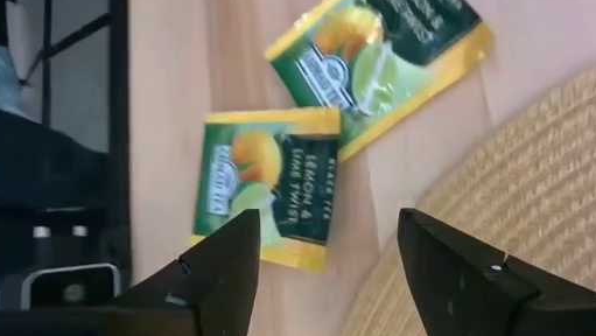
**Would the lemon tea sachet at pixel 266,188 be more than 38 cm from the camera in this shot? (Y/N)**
N

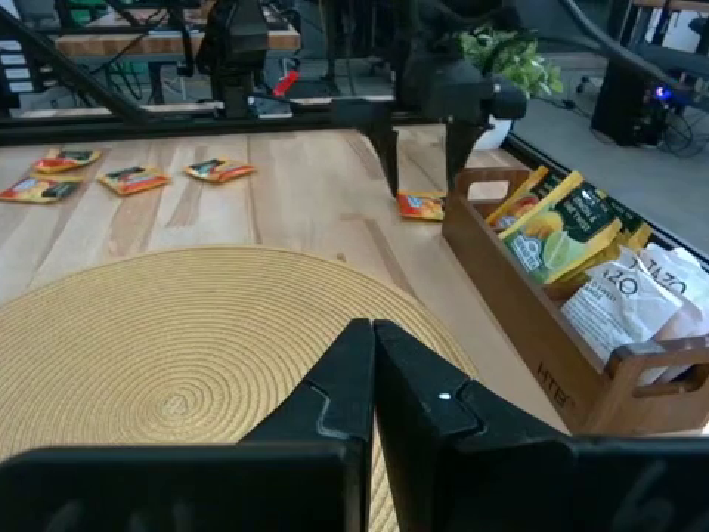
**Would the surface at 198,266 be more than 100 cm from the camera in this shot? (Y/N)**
N

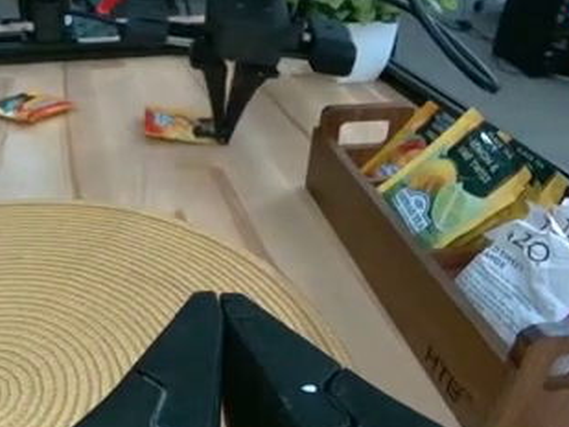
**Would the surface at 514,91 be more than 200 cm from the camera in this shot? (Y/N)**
Y

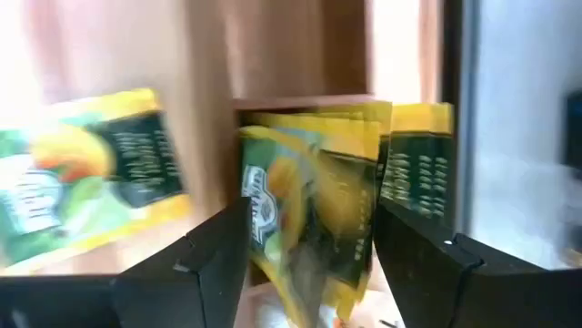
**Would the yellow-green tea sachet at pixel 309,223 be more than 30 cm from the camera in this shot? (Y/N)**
N

